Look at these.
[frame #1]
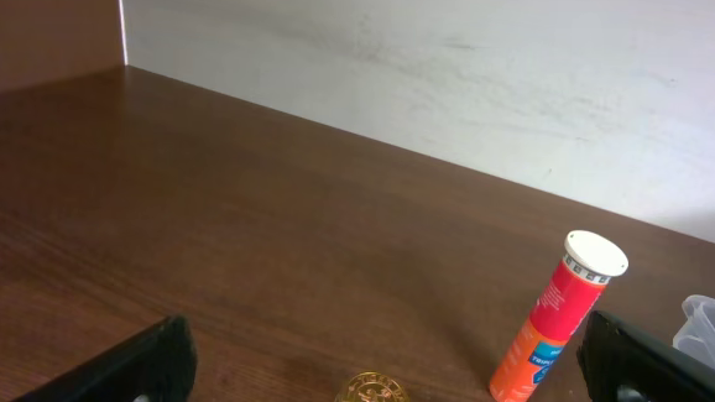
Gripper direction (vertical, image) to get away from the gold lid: up.
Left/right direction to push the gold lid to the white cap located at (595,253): right.
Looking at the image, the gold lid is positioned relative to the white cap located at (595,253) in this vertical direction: down.
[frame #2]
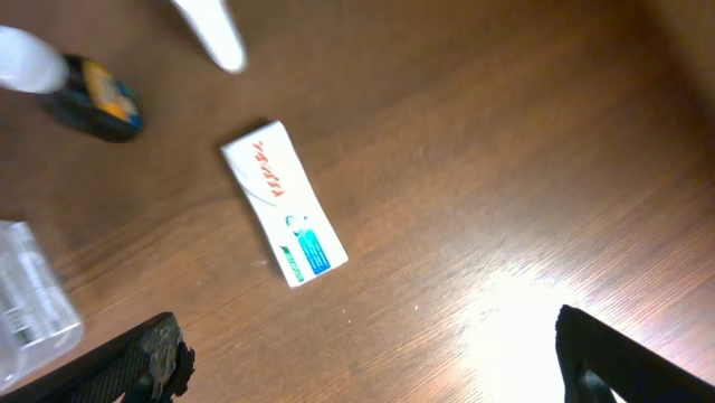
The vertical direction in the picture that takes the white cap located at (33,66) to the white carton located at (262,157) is down.
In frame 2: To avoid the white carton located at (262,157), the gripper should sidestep right.
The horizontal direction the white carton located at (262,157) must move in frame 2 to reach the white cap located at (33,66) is left.
